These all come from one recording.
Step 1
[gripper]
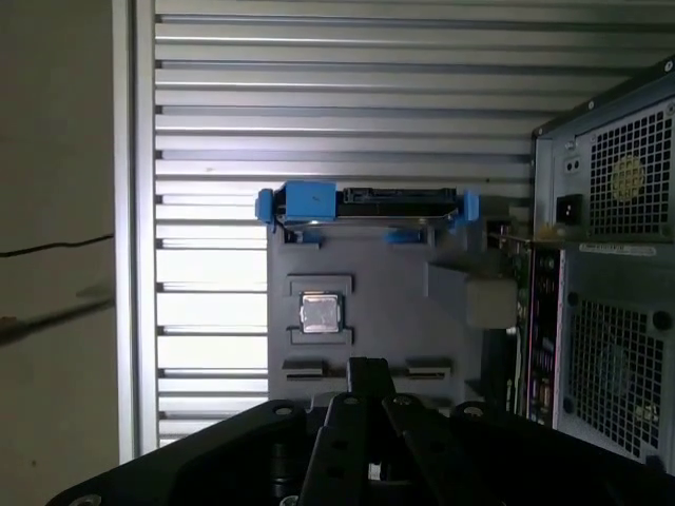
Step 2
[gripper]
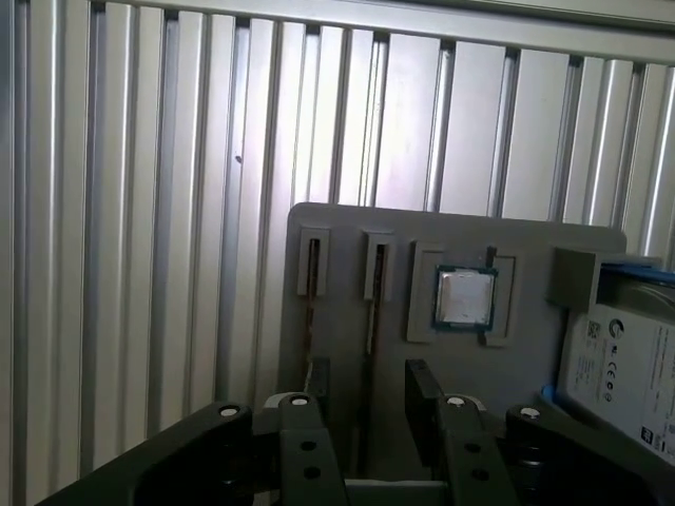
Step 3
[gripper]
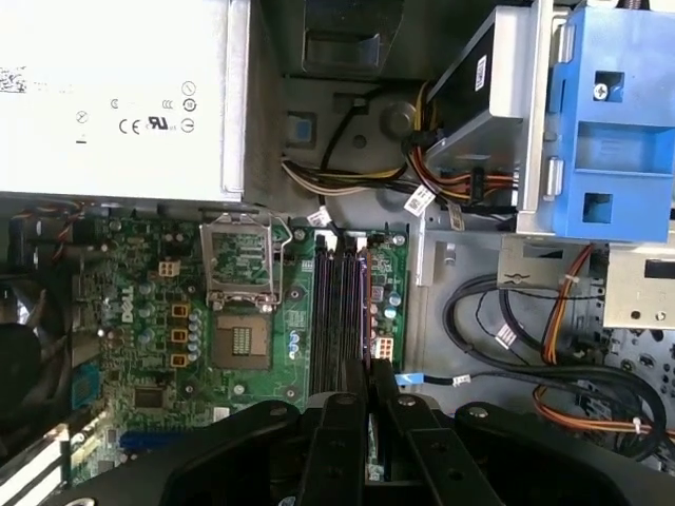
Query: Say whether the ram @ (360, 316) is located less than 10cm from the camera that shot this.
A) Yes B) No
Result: B
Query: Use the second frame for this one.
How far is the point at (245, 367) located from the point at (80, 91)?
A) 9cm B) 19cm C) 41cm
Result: B
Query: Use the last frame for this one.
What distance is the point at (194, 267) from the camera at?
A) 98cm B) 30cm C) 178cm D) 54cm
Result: B
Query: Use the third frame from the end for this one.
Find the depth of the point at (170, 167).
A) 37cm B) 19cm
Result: A
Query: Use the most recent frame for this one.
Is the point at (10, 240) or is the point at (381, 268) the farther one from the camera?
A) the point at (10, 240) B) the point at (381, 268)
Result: B
